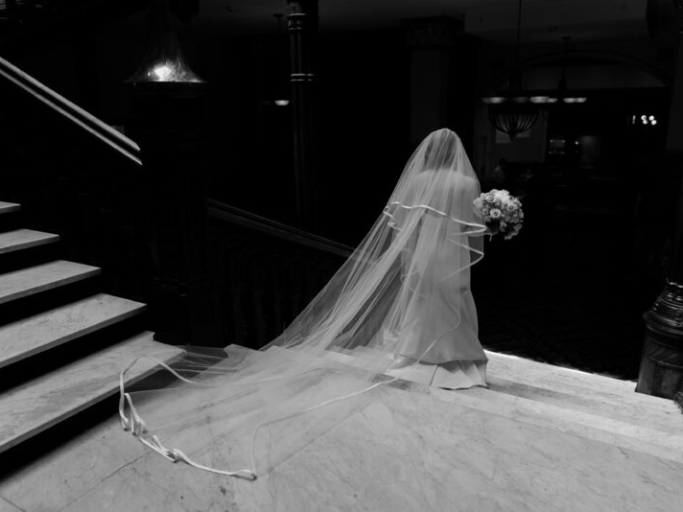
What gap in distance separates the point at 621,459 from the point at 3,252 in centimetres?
297

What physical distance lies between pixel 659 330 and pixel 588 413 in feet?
2.52

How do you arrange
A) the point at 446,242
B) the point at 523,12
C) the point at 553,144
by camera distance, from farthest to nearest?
1. the point at 553,144
2. the point at 523,12
3. the point at 446,242

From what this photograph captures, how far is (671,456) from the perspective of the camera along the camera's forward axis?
228 centimetres

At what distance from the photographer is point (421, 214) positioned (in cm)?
347

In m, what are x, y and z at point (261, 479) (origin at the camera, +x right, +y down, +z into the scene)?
(-0.29, 0.80, 2.06)

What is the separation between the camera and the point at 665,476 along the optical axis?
2.08 metres

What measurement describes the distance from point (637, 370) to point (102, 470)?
15.2ft

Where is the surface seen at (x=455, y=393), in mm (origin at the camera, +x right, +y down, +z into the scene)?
(624, 756, 3170)

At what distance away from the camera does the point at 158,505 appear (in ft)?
6.33

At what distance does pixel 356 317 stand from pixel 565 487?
5.38 ft

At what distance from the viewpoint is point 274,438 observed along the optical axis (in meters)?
2.30

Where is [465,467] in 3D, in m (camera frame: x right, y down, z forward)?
(0.46, 0.78, 2.14)

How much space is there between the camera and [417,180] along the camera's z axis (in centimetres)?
352

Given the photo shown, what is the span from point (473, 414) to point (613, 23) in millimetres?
8515

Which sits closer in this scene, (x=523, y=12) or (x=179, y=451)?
(x=179, y=451)

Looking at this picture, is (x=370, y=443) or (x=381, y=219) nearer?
(x=370, y=443)

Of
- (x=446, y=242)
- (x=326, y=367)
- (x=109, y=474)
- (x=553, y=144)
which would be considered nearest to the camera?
(x=109, y=474)

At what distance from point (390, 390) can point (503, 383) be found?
53.7 inches

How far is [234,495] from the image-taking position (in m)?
1.98

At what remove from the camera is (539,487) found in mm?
2024

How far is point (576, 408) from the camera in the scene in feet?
10.9
